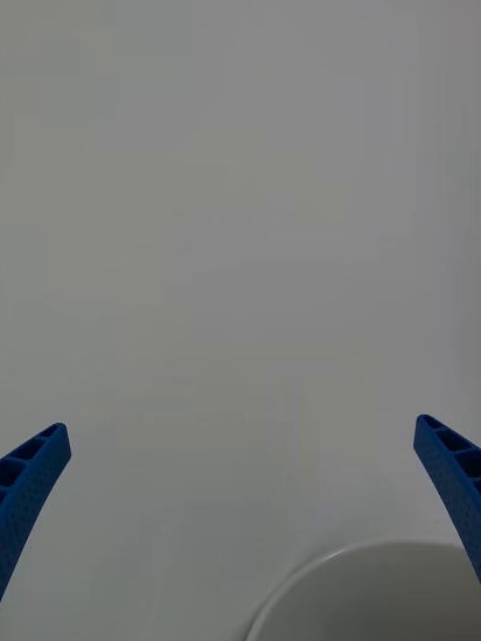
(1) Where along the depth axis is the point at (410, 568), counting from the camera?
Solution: 34.9 cm
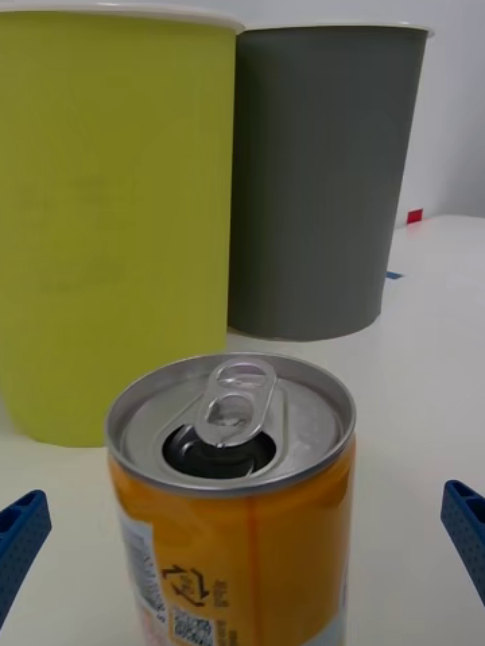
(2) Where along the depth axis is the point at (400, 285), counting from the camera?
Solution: 57.1 cm
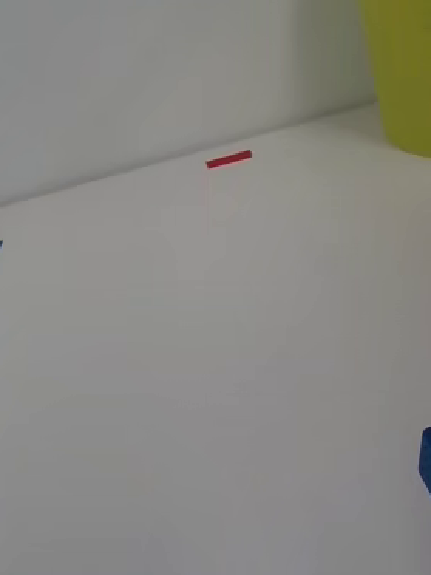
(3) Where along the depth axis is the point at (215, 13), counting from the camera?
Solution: 56.1 cm
